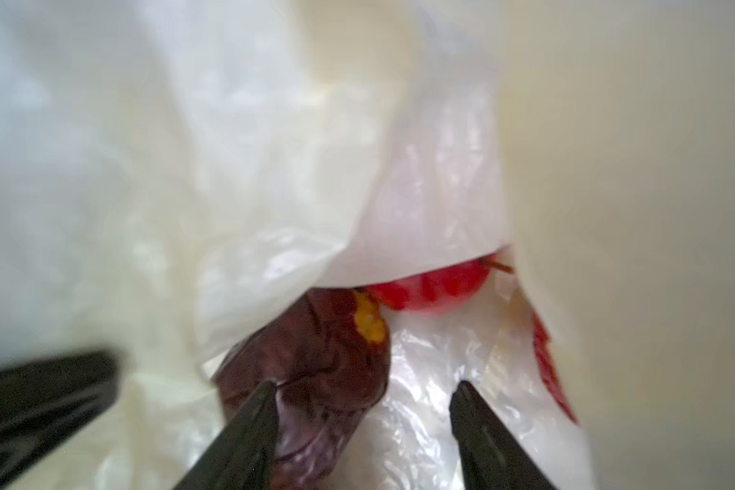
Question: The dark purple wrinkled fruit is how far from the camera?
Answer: The depth is 107 mm.

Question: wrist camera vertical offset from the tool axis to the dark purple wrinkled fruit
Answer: 5 mm up in the tool frame.

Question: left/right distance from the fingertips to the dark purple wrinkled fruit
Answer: For the dark purple wrinkled fruit: 16 mm to the left.

